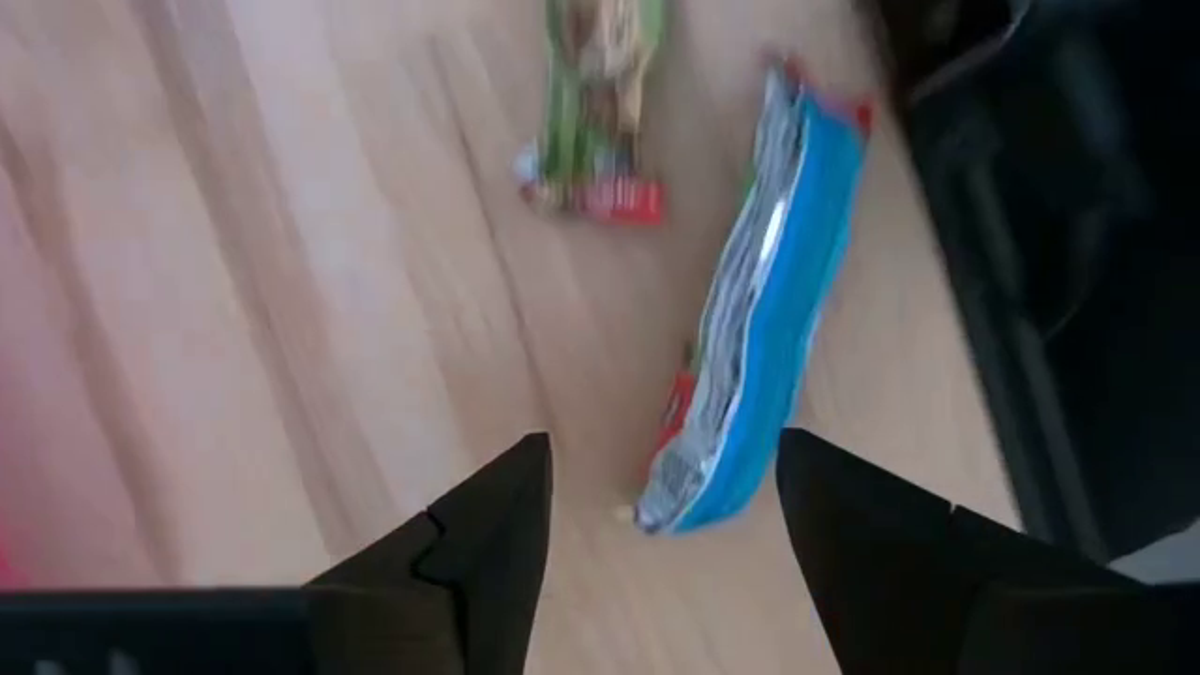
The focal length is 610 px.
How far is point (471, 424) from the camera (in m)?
0.155
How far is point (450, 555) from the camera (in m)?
0.063
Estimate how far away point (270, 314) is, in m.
0.154
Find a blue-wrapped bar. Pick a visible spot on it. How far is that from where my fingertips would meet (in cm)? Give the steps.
Where the fingertips would meet: at (661, 450), depth ≈ 11.0 cm
Blue-wrapped bar: at (754, 310), depth ≈ 13.2 cm
Ahead = object depth − fingertip depth = 13.2 − 11.0 = 2.2 cm
Right of the fingertips ≈ 2.2 cm
Down from the fingertips ≈ -2.6 cm
Straight-line distance = √(ahead² + right² + down²) = √(2.2² + 2.2² + (-2.6)²) = 4.1 cm
